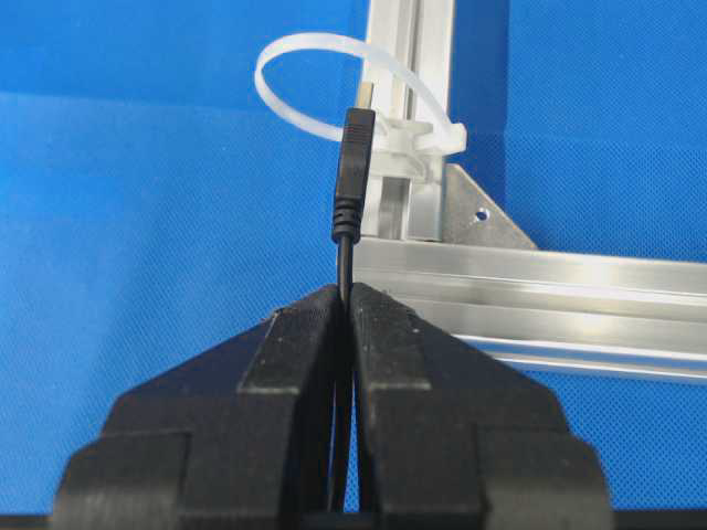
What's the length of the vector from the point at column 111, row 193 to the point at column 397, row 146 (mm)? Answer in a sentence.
I get 108mm.
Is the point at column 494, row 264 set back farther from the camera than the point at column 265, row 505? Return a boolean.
True
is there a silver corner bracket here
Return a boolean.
True
